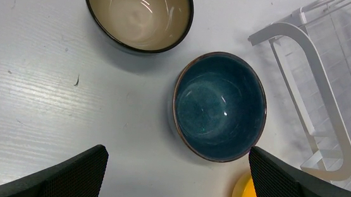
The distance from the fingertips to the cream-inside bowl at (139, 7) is 25.0 centimeters.
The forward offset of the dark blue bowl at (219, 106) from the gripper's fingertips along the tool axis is 17.7 centimeters.
